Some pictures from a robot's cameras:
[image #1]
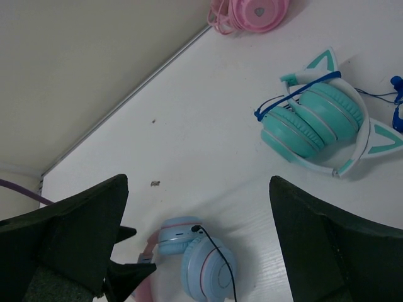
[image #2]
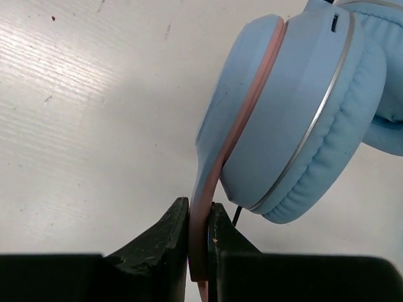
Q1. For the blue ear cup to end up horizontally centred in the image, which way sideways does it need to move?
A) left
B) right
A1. A) left

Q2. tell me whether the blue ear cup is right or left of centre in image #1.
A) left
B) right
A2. B) right

